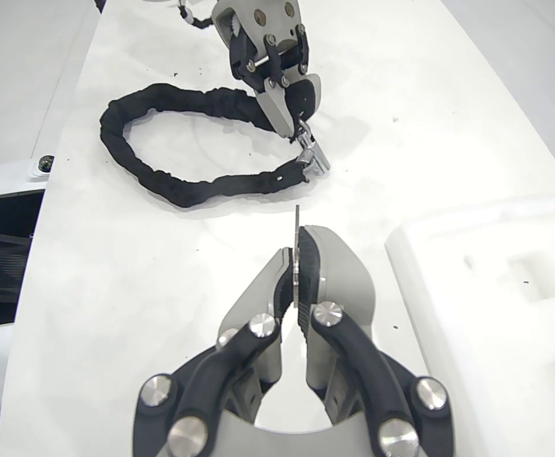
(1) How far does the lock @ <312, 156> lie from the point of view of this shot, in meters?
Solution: 0.292 m
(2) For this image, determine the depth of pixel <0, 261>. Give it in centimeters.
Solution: 65.3 cm
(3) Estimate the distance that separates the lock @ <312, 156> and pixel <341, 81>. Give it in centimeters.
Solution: 16.5 cm
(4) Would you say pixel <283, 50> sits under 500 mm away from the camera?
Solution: yes
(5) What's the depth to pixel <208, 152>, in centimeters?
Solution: 33.3 cm
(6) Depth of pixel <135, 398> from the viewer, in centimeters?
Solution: 21.5 cm
